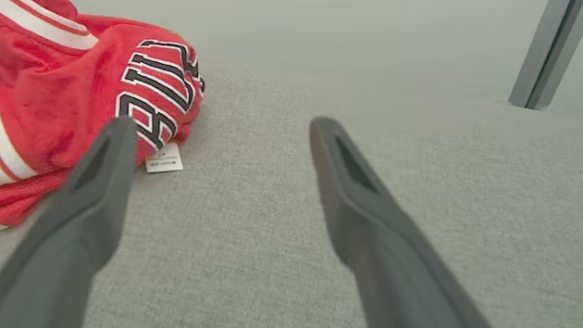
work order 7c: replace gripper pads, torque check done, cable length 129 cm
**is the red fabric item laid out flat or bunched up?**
bunched up

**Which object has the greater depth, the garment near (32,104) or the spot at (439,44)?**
The spot at (439,44)

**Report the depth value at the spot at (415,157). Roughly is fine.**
37 centimeters

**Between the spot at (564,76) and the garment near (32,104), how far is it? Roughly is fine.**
78 centimeters

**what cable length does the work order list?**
the work order lists a cable length of 129 cm.

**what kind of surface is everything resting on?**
it's all on a plain grey surface that looks like fabric.

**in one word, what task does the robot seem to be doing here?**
folding

